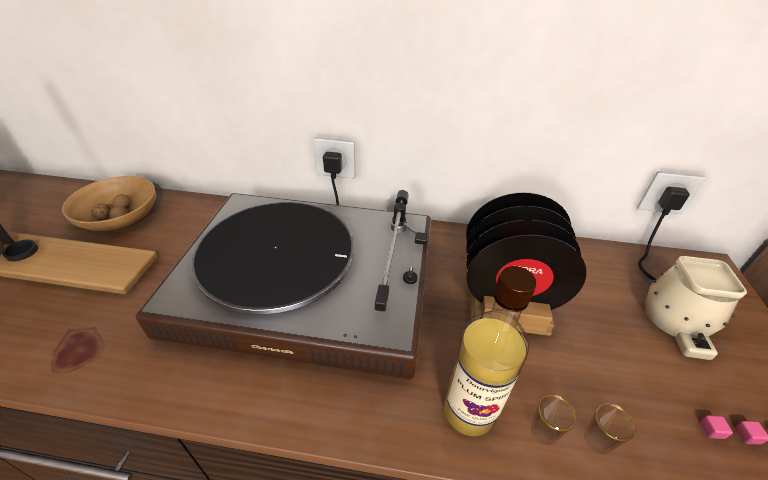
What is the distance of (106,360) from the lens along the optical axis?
59.0 cm

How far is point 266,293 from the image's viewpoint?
1.951 feet

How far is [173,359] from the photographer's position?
595mm

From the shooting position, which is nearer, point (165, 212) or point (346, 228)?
point (346, 228)

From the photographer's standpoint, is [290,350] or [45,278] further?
[45,278]

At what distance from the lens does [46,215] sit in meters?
0.84

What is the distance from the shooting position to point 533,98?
0.68 metres

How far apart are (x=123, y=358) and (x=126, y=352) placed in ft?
0.03

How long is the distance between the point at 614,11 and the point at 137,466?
3.409 ft

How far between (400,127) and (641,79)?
1.319ft

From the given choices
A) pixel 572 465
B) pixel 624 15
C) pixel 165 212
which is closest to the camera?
pixel 572 465

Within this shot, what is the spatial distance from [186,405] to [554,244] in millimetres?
560

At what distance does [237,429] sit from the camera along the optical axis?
52.0cm

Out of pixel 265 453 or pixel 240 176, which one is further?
pixel 240 176

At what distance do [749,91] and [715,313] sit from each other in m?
0.35

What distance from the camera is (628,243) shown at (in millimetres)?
831

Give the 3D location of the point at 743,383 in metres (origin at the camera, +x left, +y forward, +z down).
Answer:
(-0.542, 0.592, 0.217)

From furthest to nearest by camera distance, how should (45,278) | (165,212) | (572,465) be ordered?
(165,212), (45,278), (572,465)

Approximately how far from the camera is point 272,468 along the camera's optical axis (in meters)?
0.56

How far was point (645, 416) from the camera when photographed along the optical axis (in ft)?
1.80

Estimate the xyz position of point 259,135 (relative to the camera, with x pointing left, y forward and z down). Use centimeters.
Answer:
(25.5, 80.4, -21.4)

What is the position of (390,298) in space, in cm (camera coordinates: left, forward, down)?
(-1.0, 61.2, 9.1)

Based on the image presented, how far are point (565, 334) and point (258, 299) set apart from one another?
0.50 meters
